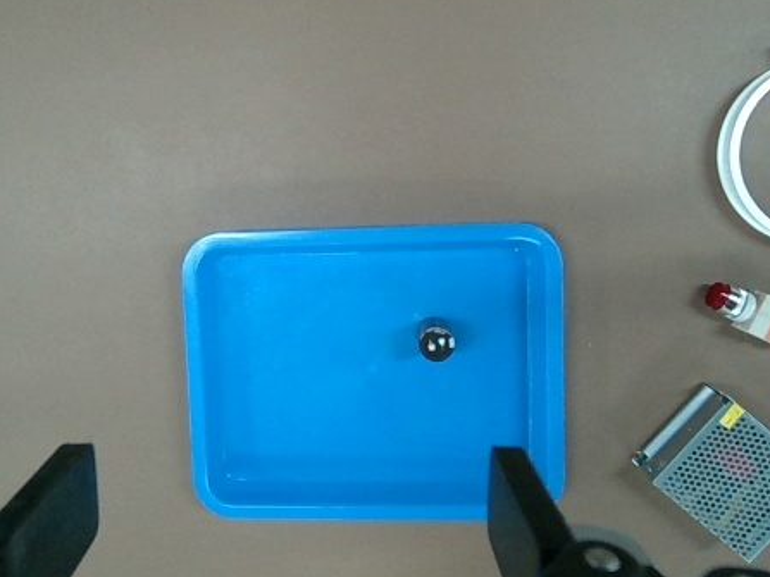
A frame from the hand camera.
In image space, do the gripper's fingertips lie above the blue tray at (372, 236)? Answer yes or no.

No

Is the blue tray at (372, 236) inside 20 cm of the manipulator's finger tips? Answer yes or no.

No

